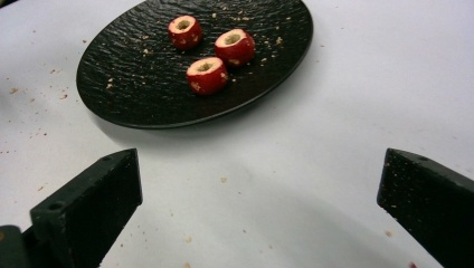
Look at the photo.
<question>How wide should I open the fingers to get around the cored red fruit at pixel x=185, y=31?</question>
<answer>roughly 0.029 m</answer>
